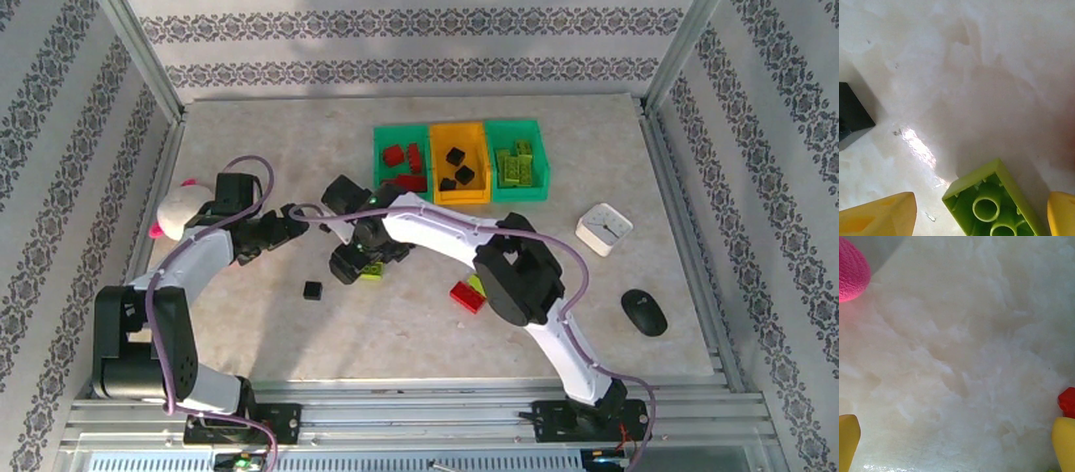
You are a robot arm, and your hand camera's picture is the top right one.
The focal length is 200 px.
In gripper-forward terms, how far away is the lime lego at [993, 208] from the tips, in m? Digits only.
0.006
